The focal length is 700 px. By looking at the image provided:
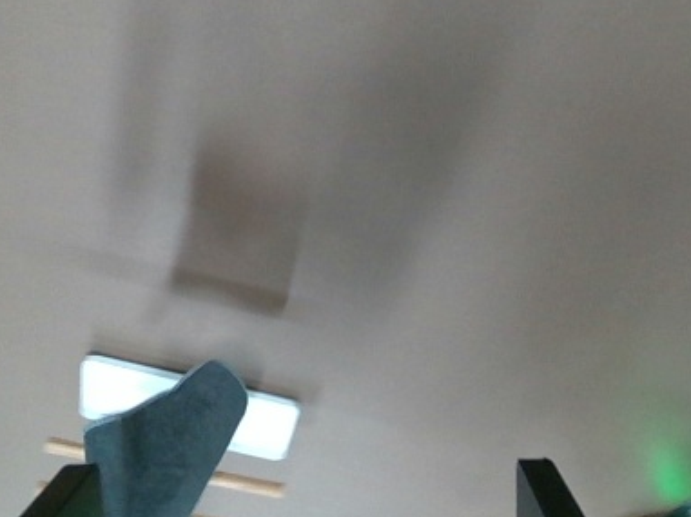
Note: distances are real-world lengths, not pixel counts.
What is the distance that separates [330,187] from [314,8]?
157 mm

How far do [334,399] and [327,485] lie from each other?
0.16 m

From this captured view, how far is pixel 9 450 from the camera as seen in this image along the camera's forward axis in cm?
89.3

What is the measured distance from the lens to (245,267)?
0.67m

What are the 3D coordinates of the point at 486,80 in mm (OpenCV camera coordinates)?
(108, -136, 528)

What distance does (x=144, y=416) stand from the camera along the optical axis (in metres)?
0.49

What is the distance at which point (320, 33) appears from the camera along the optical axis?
514mm

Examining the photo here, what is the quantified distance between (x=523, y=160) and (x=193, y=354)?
40.0 centimetres

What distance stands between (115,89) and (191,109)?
62 mm

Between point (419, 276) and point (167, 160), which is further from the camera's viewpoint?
point (419, 276)

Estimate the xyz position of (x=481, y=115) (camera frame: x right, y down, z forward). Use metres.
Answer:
(0.107, -0.113, 0.546)

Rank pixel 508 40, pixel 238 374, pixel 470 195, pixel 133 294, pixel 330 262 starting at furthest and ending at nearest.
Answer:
pixel 238 374
pixel 133 294
pixel 330 262
pixel 470 195
pixel 508 40

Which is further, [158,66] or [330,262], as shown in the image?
[330,262]

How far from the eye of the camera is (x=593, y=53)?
1.665 ft

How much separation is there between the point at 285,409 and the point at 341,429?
0.261 ft

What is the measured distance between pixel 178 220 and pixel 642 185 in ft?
1.32

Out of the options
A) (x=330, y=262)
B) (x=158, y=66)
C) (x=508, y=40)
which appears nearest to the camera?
(x=508, y=40)

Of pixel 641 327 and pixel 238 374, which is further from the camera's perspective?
pixel 238 374

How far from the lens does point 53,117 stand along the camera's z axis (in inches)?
22.78

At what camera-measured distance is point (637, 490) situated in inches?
33.32

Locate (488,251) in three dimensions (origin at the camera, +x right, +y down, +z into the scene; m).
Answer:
(0.129, -0.007, 0.631)

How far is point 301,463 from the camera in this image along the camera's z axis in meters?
0.86

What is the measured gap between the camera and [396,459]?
84.2cm
